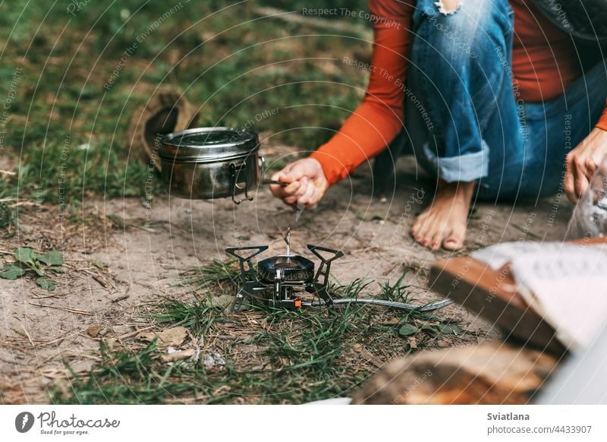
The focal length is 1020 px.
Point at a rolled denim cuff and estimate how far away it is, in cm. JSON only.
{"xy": [460, 165], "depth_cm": 205.8}
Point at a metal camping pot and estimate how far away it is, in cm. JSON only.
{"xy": [210, 162], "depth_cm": 176.0}
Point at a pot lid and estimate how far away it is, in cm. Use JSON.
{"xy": [209, 144], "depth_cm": 176.3}
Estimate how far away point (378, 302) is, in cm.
176.9
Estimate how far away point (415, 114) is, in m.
2.129
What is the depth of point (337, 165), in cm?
199.4
